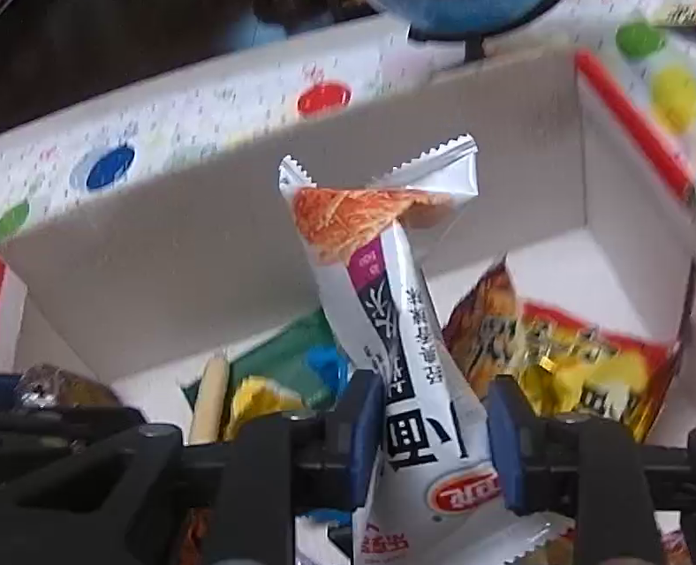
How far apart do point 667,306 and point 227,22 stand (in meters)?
2.42

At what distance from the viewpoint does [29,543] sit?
61 millimetres

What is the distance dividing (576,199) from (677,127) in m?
0.09

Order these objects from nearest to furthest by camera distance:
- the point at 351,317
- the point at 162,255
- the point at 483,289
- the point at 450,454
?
the point at 450,454 < the point at 351,317 < the point at 483,289 < the point at 162,255

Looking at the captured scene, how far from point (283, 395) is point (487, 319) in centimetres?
8.5

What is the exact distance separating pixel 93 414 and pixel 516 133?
0.20 meters

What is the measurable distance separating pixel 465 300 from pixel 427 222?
92 millimetres

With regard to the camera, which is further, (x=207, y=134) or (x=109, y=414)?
(x=207, y=134)

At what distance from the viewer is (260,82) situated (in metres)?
0.51

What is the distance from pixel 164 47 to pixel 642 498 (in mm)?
2572

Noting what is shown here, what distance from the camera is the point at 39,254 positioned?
0.28m

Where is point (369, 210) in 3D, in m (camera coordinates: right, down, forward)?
(0.005, -0.016, 0.148)

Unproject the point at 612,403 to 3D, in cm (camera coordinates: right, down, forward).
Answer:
(8.5, 4.0, 20.0)

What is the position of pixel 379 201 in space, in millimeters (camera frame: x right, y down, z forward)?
(7, -18, 149)

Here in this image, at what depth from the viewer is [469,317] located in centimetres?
23.1

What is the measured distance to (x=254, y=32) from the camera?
2231mm

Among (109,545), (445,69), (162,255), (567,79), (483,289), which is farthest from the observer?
(445,69)

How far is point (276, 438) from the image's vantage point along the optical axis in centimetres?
9.5

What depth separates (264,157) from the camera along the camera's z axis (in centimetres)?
26.7

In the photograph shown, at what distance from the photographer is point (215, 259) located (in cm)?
29.8

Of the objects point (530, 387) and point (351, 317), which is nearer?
point (351, 317)

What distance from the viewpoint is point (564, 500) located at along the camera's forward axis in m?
0.09

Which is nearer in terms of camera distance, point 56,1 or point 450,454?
point 450,454
